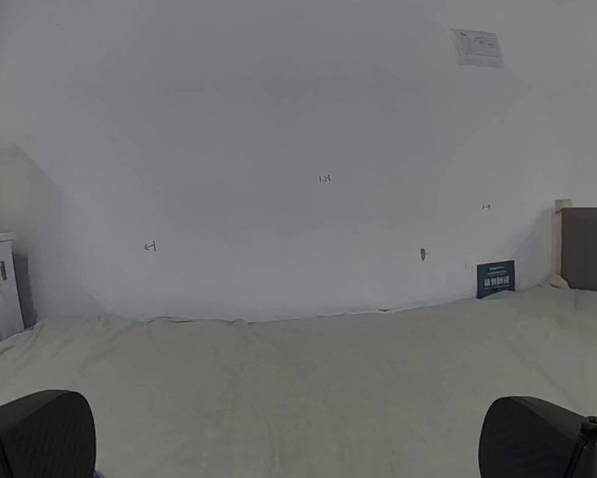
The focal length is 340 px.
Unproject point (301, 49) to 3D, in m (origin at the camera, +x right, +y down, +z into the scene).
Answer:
(0.012, -0.679, 1.121)

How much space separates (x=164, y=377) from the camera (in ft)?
2.26

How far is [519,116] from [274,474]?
4.696ft

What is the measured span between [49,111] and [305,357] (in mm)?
1377

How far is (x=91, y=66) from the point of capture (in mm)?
1114

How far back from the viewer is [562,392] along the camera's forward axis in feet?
1.52

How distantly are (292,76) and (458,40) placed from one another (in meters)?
0.69

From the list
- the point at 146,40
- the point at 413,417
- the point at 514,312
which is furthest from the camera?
the point at 146,40

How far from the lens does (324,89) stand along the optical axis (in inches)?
44.67

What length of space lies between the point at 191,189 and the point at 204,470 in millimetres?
940

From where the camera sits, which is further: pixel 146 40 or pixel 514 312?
pixel 146 40

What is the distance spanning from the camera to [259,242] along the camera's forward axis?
3.857 feet

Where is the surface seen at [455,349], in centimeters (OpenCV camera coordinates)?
(37.3, 26.4, 74.3)

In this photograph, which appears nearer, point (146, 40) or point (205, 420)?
point (205, 420)

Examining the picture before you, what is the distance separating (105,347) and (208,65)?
100.0 centimetres

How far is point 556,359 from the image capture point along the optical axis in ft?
1.89

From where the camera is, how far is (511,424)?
2.78 inches

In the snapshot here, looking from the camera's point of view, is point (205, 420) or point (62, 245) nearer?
point (205, 420)

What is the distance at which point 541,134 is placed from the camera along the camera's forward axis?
1148 mm

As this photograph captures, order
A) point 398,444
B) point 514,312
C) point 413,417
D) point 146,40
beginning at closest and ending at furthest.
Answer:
point 398,444 < point 413,417 < point 514,312 < point 146,40

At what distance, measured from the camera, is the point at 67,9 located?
1.08 metres

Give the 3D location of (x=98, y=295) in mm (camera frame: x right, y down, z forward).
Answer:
(-780, 227, 1194)

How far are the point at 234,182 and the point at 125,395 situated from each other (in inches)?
30.52
